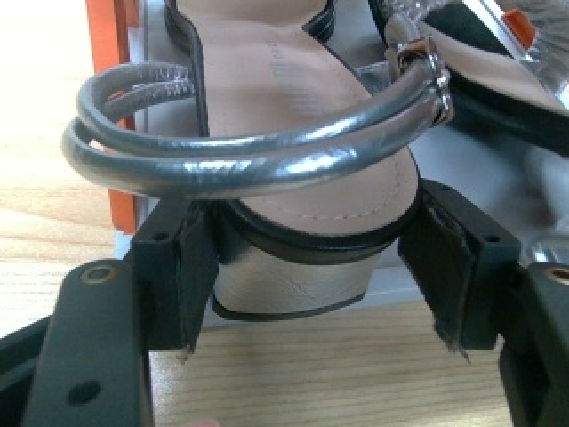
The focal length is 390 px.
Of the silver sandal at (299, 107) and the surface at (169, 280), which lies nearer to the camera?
The surface at (169, 280)
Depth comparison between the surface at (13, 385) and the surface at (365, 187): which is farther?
The surface at (365, 187)
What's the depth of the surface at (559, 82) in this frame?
18.8 cm
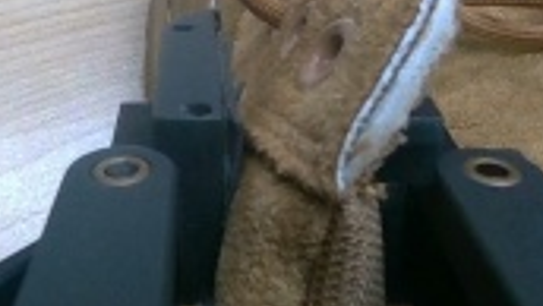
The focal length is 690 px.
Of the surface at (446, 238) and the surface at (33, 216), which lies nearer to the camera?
The surface at (446, 238)
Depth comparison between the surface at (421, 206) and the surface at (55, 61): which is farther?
The surface at (55, 61)
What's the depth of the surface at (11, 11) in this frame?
21.4 cm
